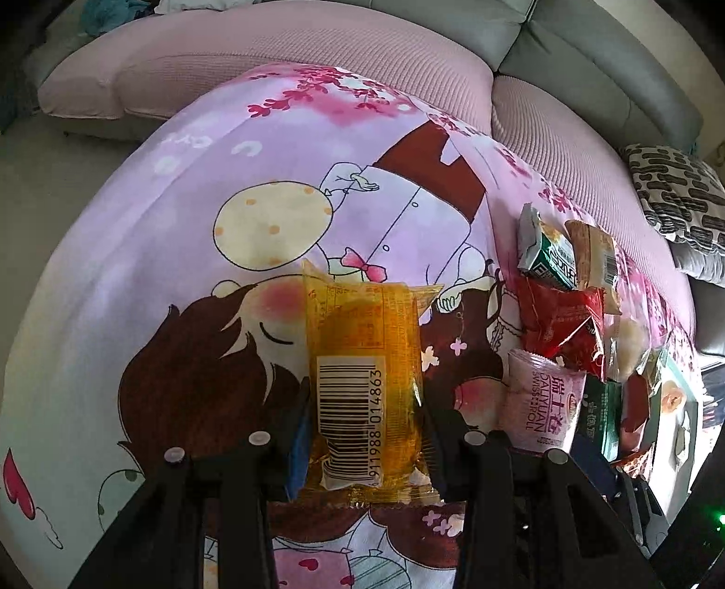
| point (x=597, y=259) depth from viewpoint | 19 centimeters |
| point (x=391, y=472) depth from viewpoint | 9 centimeters |
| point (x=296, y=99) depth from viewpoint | 21 centimeters |
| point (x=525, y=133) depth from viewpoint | 35 centimeters |
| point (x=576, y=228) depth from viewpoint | 22 centimeters |
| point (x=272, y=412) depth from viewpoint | 12 centimeters |
